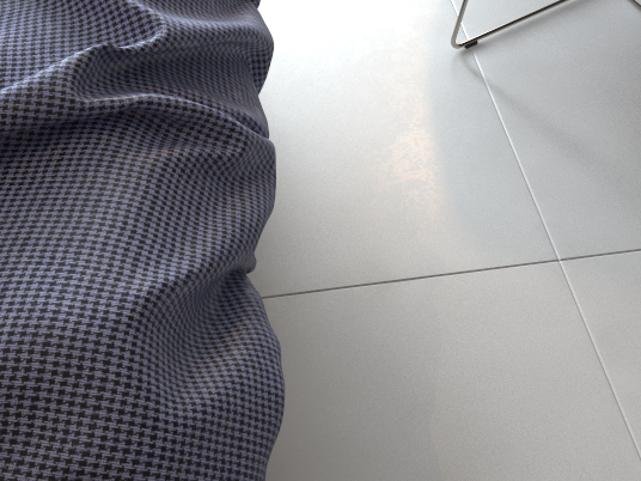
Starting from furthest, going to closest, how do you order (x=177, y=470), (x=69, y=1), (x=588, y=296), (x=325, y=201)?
(x=325, y=201) → (x=588, y=296) → (x=69, y=1) → (x=177, y=470)

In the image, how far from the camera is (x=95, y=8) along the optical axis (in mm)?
1317

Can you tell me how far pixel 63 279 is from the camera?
41.9 inches

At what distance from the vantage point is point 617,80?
2070mm

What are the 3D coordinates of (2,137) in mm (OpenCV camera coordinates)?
(-362, -118, 1204)

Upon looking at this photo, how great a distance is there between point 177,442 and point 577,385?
761mm

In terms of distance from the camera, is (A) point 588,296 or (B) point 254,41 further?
(A) point 588,296

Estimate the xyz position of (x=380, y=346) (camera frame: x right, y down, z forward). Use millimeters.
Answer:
(93, 160, 1653)

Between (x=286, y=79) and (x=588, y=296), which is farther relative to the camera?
(x=286, y=79)

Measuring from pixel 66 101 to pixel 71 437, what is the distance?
1.21 ft

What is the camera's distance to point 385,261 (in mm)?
1767

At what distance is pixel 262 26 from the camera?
1.52 m

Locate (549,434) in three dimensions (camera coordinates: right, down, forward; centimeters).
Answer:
(33, 27, 155)

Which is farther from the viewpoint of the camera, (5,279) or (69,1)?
(69,1)

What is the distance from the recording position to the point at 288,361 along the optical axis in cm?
164

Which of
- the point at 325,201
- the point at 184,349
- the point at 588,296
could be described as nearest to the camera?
the point at 184,349

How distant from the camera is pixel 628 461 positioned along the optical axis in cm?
152

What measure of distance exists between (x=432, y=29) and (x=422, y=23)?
0.03 m

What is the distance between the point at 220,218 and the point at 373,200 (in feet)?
2.19

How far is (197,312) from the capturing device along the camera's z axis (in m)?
1.20

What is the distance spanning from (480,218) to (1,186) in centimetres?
91

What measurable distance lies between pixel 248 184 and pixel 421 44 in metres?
0.96

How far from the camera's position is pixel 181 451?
1.04m
